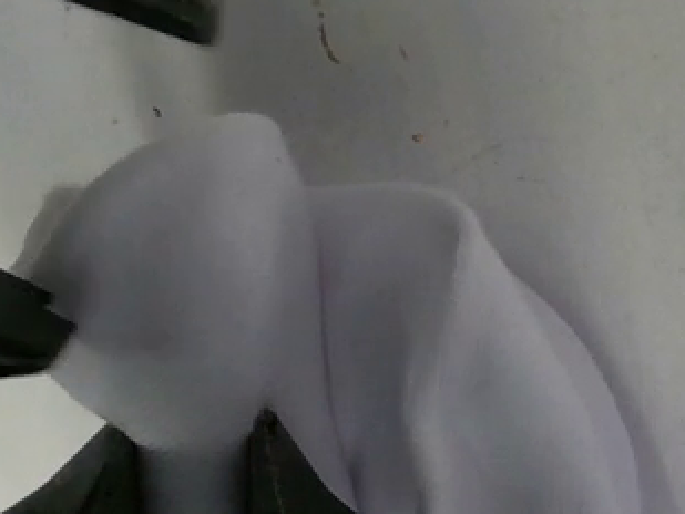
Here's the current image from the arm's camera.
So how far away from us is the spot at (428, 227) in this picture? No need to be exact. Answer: 5 inches.
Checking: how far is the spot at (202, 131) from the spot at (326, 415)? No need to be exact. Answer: 2 inches.
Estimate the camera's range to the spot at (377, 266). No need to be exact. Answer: 5 inches.
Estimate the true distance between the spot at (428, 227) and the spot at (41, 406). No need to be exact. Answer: 6 inches.
